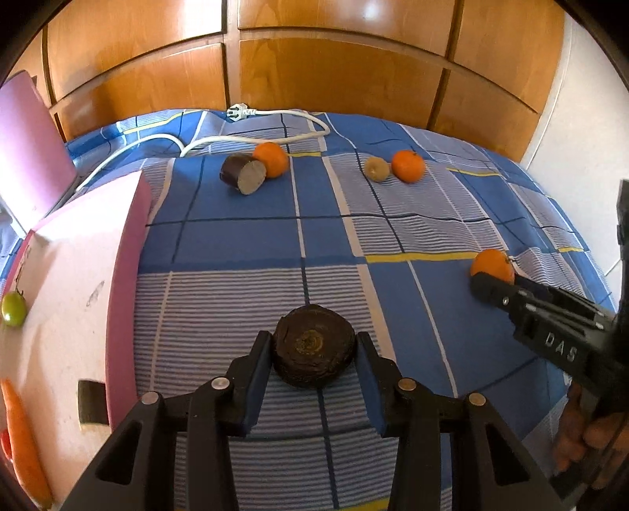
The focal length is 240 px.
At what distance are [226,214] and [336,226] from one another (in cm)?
8.9

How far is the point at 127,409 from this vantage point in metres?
0.075

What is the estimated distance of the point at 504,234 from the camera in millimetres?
206

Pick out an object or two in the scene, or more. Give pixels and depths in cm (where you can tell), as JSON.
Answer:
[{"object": "carrot", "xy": [23, 437]}, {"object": "green tomato", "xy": [14, 308]}, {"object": "bed", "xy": [236, 243], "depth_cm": 16.7}, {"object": "white cable", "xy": [252, 140]}, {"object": "pink tray", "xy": [71, 276]}, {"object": "small brownish fruit", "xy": [376, 168], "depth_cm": 22.2}]

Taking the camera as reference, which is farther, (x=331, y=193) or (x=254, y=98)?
(x=254, y=98)

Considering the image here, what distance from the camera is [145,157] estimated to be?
213 mm

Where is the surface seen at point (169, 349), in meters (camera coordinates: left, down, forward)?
(0.081, 0.043, 0.114)

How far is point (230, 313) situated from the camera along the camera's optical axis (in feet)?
0.440

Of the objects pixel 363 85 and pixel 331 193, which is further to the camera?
pixel 363 85

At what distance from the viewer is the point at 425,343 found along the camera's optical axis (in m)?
0.131

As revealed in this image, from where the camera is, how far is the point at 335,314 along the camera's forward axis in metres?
0.117

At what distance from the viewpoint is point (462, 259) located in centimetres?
17.7

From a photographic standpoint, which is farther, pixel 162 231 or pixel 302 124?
pixel 302 124

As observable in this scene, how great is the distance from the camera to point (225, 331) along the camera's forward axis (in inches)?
5.00

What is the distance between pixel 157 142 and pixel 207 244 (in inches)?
9.94

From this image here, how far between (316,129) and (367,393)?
1.042 ft

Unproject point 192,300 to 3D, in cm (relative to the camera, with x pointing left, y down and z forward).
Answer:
(7.4, 1.7, 13.6)

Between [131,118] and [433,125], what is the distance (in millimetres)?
571
